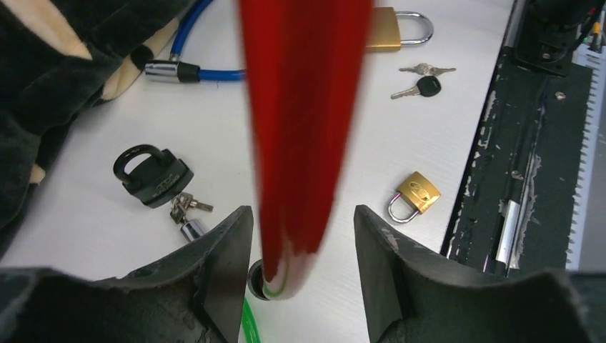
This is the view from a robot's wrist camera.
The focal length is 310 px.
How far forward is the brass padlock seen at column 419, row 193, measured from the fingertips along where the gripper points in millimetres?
Estimated 108 mm.
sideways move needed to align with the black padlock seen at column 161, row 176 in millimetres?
For the black padlock seen at column 161, row 176: 136 mm left.
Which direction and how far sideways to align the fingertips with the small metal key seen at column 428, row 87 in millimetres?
Roughly 151 mm right for the small metal key seen at column 428, row 87.
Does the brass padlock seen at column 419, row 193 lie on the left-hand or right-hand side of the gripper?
From what I can see, right.
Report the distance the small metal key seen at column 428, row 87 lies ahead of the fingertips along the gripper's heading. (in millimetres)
I'd say 238 mm.
